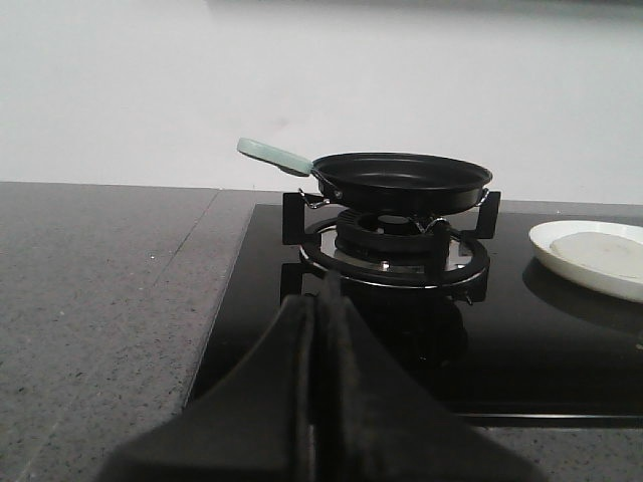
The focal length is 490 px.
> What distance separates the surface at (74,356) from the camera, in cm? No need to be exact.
about 30 cm
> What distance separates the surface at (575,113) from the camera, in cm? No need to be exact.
about 71 cm
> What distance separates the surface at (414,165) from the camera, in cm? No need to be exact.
about 53 cm
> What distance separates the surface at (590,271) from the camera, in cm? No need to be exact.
about 40 cm
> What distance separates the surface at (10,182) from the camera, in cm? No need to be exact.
about 72 cm
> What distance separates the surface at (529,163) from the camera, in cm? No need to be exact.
about 74 cm
